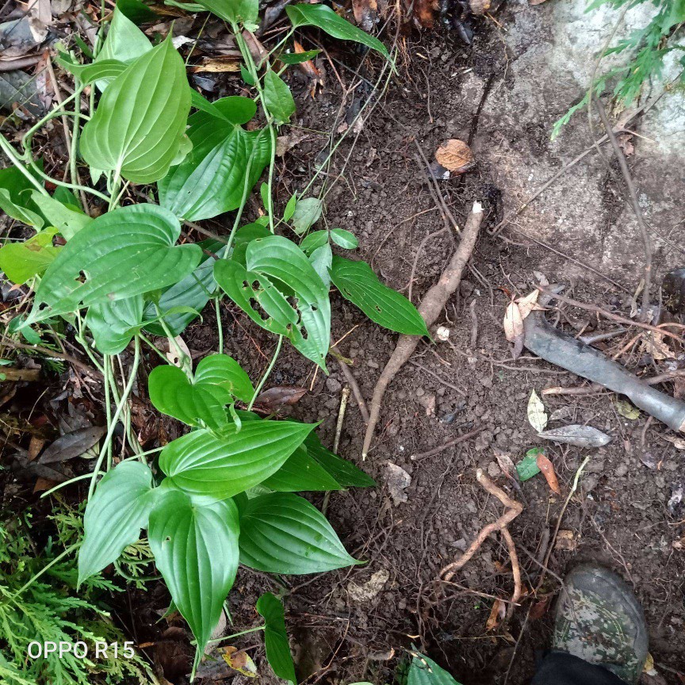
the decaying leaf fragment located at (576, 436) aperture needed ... 3 centimetres.
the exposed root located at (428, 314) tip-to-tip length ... 34 centimetres.
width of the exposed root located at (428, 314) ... 2 centimetres.
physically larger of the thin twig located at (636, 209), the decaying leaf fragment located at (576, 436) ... The thin twig.
